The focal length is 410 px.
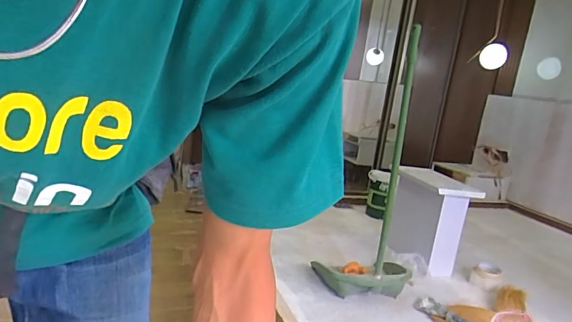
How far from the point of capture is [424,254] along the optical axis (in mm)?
1461

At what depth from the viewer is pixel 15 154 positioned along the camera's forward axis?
0.258m

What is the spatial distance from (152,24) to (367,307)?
1.195m

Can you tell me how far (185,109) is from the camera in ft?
0.882

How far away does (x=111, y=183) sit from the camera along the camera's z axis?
310 mm

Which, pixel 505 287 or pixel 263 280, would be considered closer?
pixel 263 280

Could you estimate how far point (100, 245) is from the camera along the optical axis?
468 millimetres

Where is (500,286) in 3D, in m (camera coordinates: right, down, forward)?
(0.747, 0.436, 1.436)

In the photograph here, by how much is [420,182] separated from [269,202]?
1382 millimetres

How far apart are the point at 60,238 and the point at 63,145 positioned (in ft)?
0.724

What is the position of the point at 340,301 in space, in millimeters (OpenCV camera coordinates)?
(164, 426, 1252)

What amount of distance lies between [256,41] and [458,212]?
1.406 m

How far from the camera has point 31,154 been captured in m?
0.260

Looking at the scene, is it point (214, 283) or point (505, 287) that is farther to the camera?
point (505, 287)

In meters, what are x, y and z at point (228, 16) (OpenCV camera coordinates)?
(-0.032, -0.081, 0.231)

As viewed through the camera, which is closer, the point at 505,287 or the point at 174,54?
the point at 174,54

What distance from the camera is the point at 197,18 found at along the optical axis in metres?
0.230

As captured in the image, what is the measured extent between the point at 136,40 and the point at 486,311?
4.507ft

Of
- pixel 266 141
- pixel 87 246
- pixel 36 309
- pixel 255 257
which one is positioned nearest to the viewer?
pixel 266 141

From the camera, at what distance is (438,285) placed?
142.7 cm

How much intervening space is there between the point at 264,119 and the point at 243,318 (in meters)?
0.183

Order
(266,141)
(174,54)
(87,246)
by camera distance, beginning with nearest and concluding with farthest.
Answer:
1. (174,54)
2. (266,141)
3. (87,246)

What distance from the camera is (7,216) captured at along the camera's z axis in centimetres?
39.0
